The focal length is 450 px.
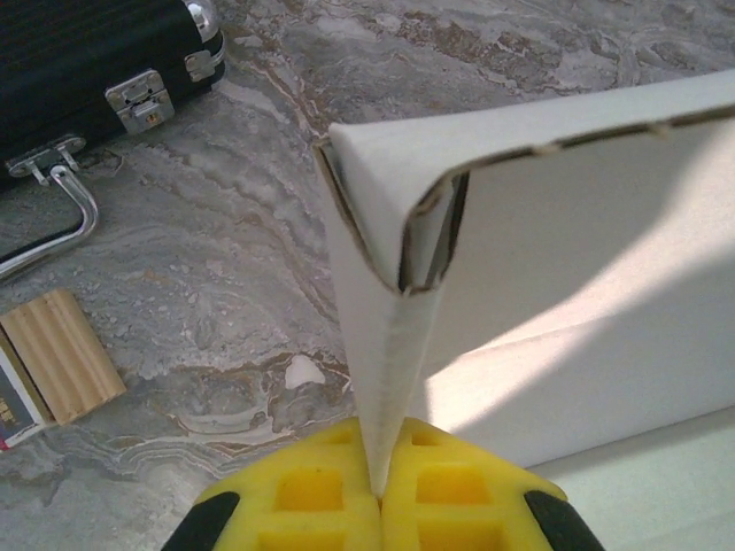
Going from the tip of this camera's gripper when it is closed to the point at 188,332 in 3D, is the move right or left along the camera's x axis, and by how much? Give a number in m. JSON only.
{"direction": "left", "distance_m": 0.100}

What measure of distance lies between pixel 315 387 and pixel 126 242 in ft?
0.422

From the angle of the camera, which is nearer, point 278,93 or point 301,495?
point 301,495

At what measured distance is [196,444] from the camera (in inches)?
9.13

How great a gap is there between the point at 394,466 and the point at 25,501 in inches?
9.20

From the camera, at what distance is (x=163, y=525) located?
0.222 metres

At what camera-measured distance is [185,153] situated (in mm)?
257

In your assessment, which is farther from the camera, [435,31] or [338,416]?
[435,31]

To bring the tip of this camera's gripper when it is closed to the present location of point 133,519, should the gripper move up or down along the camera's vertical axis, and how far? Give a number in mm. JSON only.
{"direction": "down", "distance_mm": 85}

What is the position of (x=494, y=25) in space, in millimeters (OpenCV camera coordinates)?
(86, -178, 318)

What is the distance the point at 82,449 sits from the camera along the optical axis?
8.69 inches

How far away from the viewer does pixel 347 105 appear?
11.15 inches

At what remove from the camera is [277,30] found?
0.926 feet

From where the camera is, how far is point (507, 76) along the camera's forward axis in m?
0.313

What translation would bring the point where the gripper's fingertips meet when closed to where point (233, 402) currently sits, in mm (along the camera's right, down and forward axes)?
(-76, 32, 146)

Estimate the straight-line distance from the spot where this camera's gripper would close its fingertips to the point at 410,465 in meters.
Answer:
0.024

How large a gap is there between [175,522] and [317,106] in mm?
244

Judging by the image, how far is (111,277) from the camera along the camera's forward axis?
23.7 centimetres

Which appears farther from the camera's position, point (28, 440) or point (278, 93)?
point (278, 93)

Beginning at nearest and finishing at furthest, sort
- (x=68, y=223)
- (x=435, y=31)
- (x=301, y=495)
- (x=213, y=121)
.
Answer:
(x=301, y=495), (x=68, y=223), (x=213, y=121), (x=435, y=31)

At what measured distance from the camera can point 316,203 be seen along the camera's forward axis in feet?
0.879

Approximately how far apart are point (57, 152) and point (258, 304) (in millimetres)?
121

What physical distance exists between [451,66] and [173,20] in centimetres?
17.8

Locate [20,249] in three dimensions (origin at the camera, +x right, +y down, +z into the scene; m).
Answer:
(-0.176, -0.013, 0.222)

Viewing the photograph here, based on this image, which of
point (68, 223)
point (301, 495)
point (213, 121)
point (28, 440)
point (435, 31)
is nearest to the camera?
point (301, 495)

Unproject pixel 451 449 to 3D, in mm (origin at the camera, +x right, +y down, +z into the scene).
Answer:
(13, 29, 75)

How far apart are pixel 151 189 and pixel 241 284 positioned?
0.073 meters
